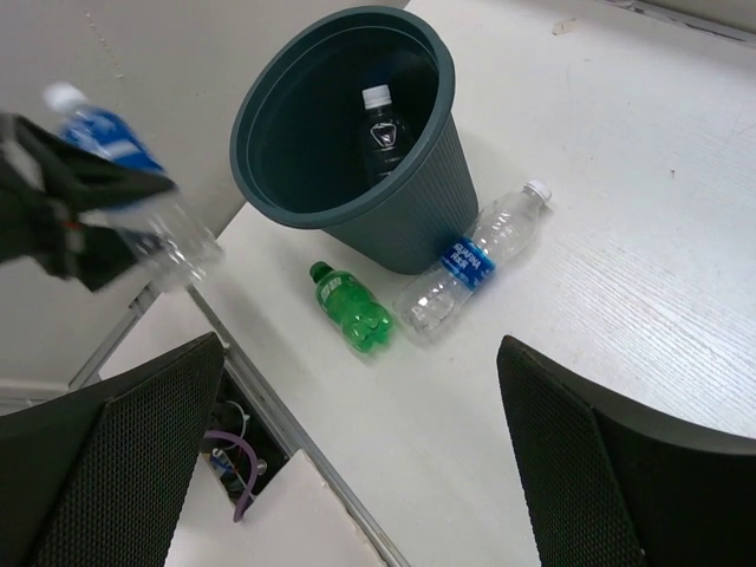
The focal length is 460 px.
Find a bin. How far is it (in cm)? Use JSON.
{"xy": [416, 213], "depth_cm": 45.0}
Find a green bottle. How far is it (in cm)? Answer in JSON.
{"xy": [351, 310], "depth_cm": 57.3}
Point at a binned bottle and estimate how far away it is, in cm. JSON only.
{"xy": [380, 128], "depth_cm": 52.0}
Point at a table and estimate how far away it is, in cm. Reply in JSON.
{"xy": [614, 272], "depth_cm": 51.4}
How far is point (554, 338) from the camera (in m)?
0.521
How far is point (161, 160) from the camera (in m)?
0.695
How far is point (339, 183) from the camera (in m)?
0.589
